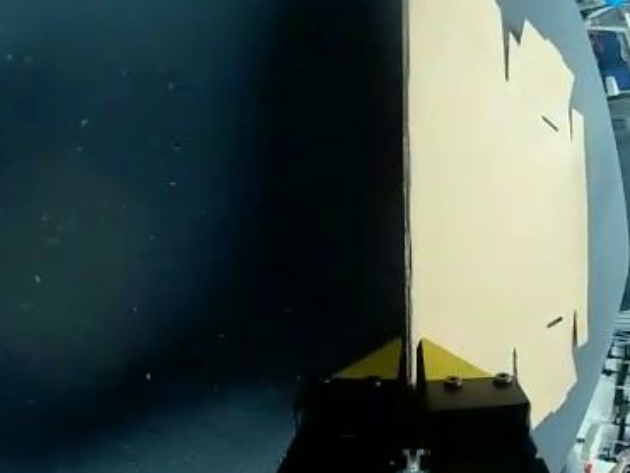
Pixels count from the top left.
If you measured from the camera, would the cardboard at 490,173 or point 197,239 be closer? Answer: point 197,239
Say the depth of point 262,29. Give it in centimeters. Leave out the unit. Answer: 12.5
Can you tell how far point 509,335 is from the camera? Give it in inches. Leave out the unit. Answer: 8.7
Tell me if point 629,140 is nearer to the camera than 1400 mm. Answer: yes
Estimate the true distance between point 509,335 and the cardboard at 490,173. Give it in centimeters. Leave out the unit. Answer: 11.6
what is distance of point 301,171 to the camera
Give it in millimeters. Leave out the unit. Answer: 136
